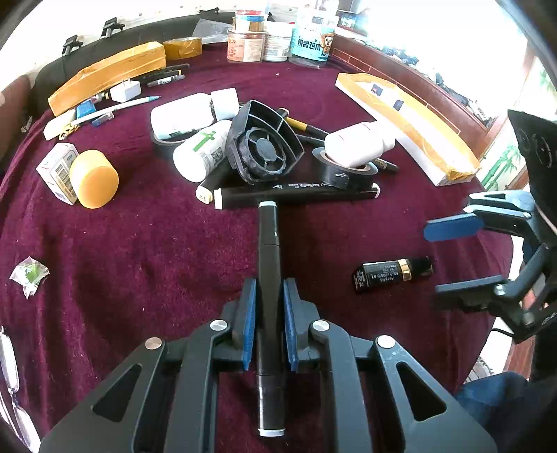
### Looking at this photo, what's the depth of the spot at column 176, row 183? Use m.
Approx. 0.162m.

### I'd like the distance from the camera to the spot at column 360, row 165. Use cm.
Approx. 16.3cm.

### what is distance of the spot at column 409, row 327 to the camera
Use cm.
Approx. 12.2cm.

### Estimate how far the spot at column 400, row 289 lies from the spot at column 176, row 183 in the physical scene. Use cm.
Approx. 19.7cm.

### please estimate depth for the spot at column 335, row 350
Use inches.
Approx. 2.5in.

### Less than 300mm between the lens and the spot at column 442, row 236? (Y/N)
Y.

